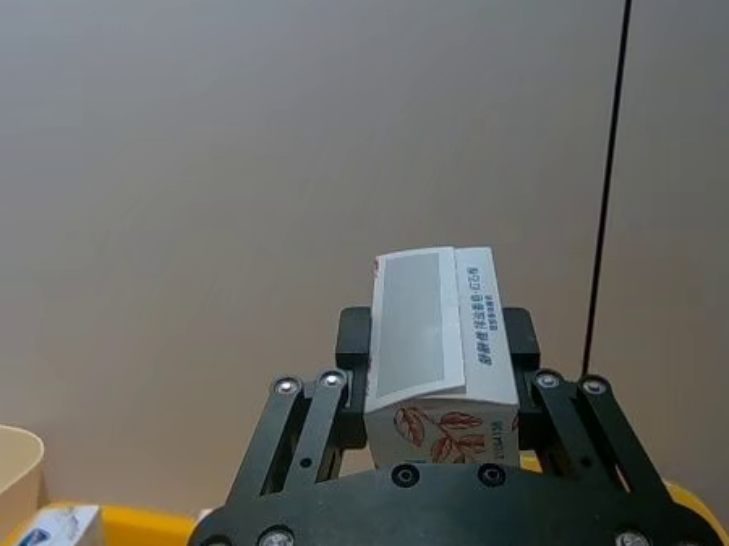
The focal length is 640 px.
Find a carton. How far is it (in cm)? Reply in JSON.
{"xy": [443, 402], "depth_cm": 14.4}
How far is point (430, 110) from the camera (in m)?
0.43
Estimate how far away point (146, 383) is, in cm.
48.1
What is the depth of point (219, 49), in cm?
44.5
